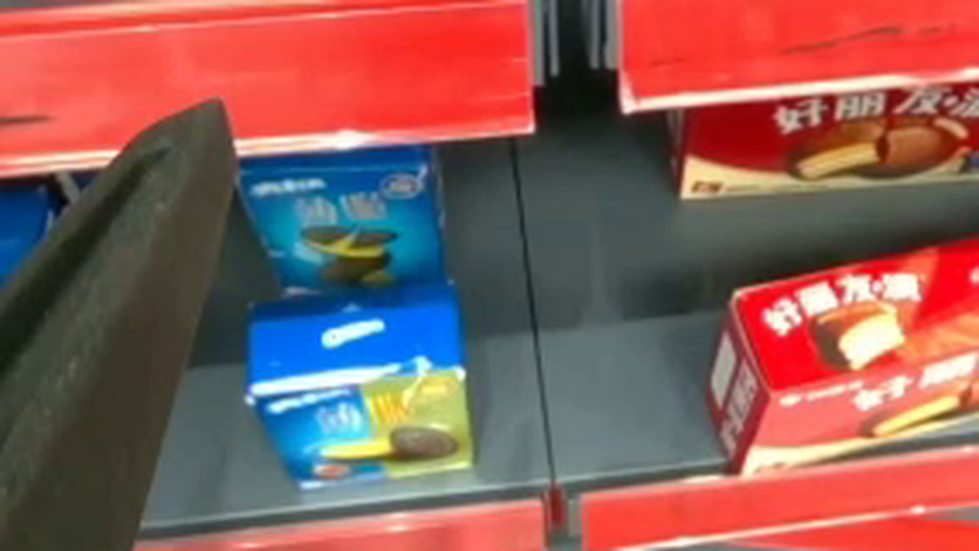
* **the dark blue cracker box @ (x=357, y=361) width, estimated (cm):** 10
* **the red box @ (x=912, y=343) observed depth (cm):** 57
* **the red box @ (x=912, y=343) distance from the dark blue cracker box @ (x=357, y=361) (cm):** 28
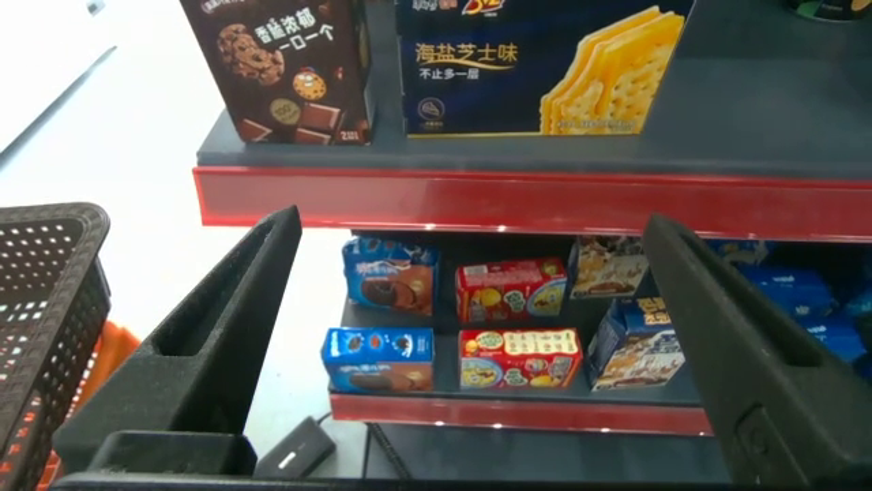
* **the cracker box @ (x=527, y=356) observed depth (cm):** 53
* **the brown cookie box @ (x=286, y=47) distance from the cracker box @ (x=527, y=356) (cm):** 42
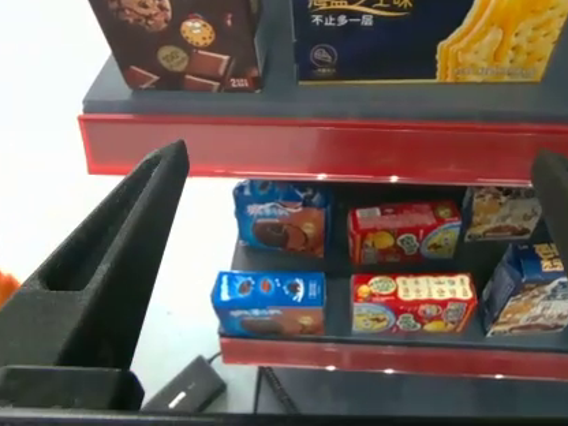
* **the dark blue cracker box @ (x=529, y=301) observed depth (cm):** 50
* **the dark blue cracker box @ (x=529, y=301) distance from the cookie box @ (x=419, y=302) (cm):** 12
